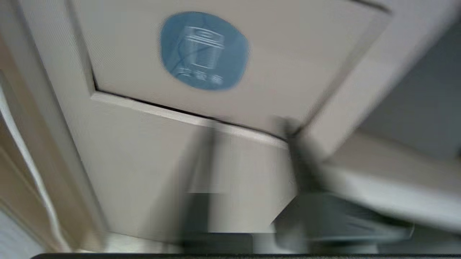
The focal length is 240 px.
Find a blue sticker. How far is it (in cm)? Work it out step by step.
Position in the image: (204, 45)
Edge pixels: (160, 40), (246, 61)
Size in the image = √((246 - 160)² + (61 - 40)²) = 89 px
Real size ≈ 9.6 cm
Depth = focal length · real size / size in the image = 240 · 9.6 / 89 = 25.9 cm
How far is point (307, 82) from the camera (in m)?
0.271
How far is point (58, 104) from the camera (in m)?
0.326
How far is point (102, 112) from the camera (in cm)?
32.8
